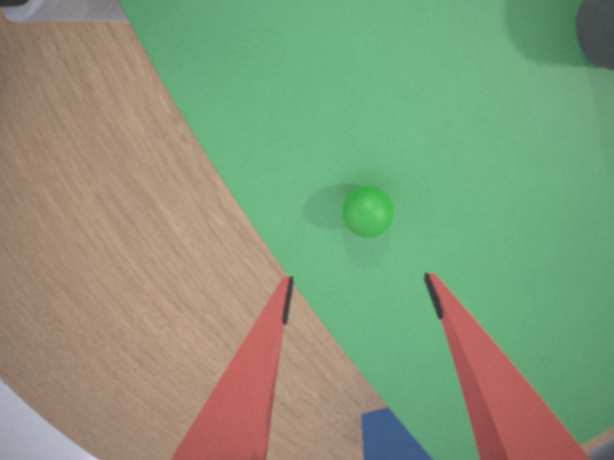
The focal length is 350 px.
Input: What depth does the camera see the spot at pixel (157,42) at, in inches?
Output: About 8.9 inches
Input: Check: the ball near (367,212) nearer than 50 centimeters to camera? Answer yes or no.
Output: Yes
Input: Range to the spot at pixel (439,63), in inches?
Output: About 8.6 inches
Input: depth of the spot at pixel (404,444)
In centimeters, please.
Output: About 151.0 centimeters
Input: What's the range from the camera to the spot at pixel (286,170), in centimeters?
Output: About 27.1 centimeters
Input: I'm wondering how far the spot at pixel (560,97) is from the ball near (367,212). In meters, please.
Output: About 0.194 meters
